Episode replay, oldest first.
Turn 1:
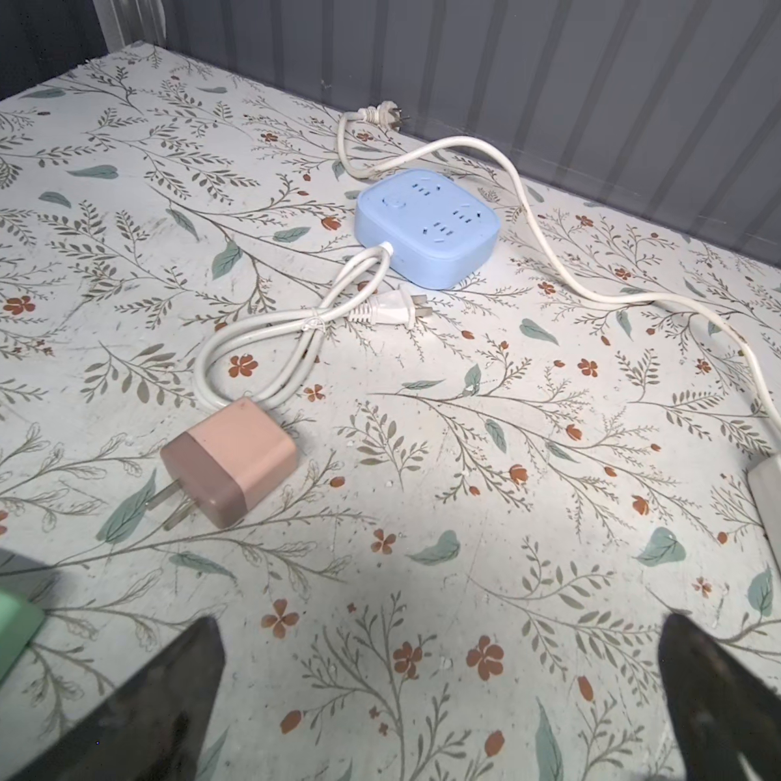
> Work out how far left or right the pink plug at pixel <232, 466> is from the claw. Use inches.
Left 3.6 inches
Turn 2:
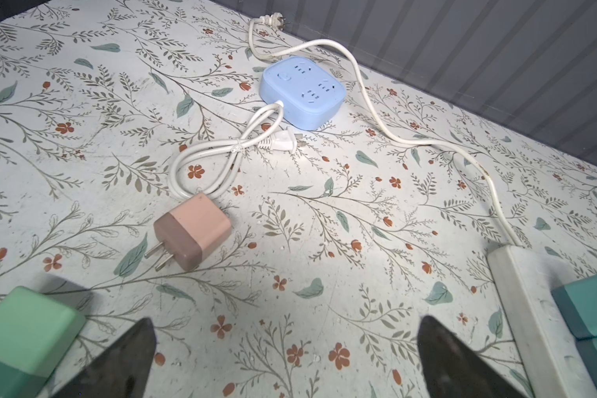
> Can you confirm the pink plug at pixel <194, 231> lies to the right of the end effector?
No
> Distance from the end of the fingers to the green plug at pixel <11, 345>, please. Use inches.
6.2 inches
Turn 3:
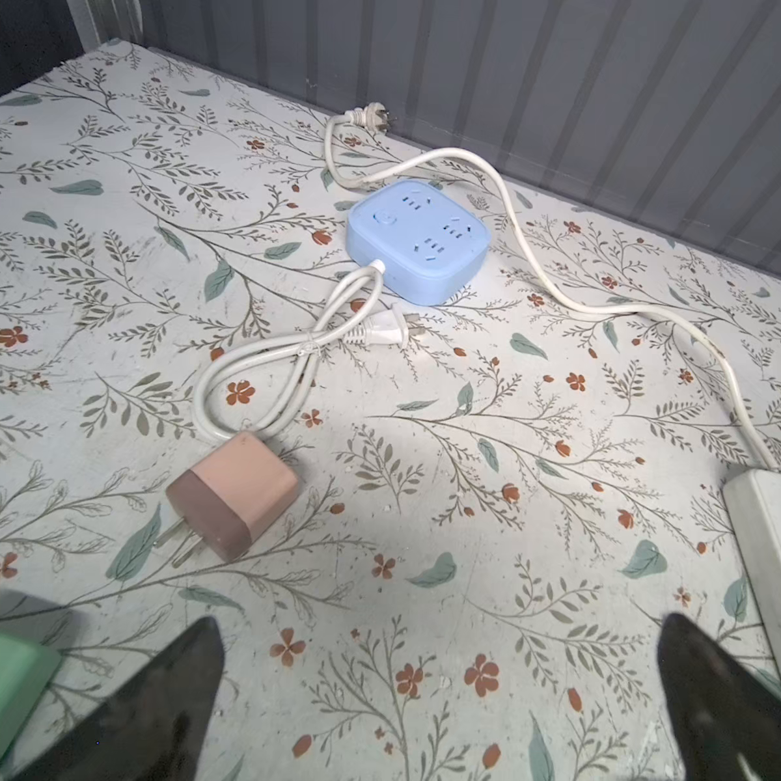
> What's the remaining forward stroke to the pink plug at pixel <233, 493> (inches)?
4.1 inches
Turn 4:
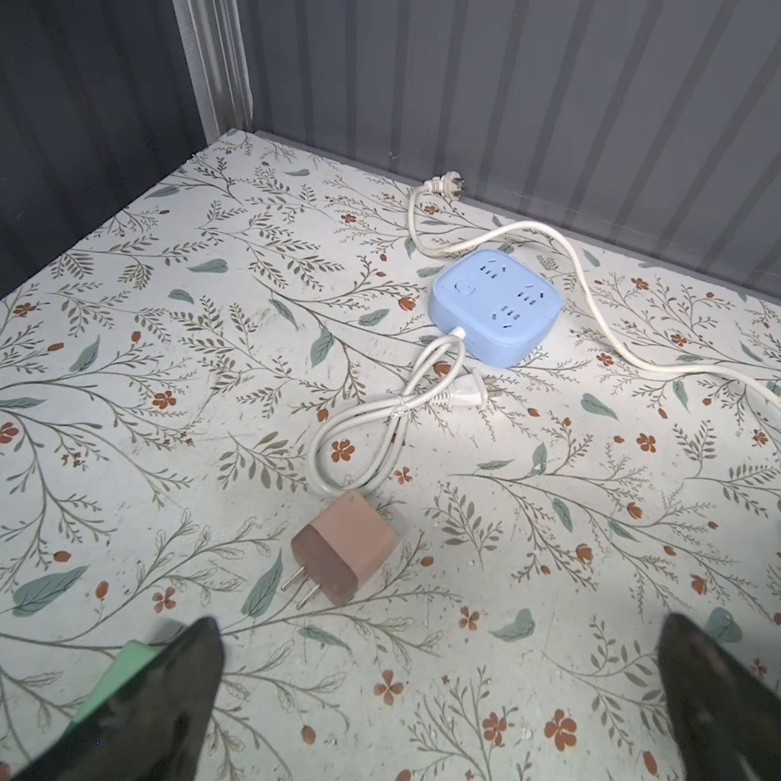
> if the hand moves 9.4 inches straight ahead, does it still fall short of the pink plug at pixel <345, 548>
No
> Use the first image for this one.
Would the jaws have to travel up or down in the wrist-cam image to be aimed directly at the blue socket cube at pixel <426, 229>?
Up
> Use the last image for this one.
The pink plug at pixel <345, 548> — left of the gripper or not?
Yes
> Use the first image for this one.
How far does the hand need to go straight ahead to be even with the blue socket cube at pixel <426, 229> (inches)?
11.2 inches
